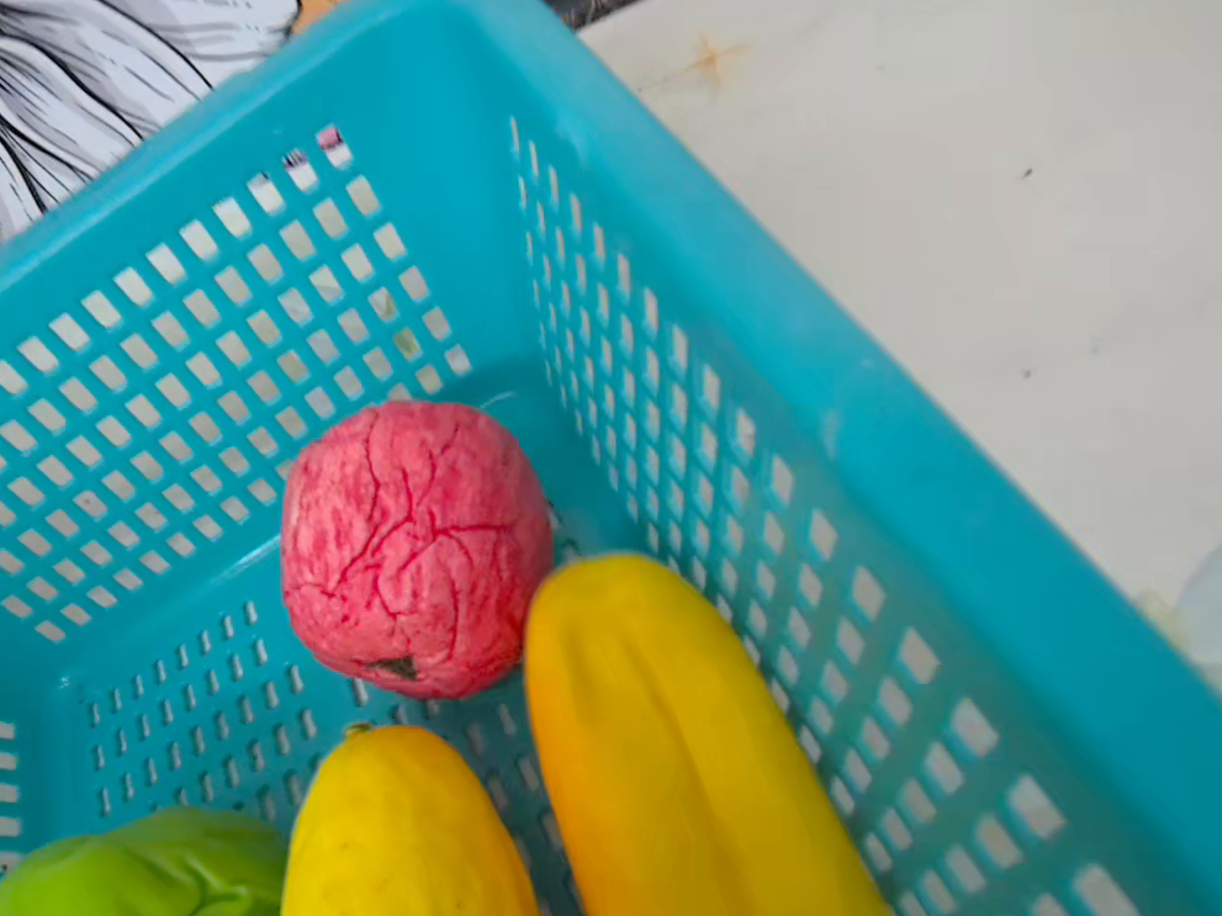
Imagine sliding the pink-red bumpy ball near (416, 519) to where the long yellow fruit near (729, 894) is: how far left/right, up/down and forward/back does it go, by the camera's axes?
right by 5.7cm; down by 6.0cm; back by 4.7cm
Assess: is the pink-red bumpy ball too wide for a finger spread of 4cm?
yes
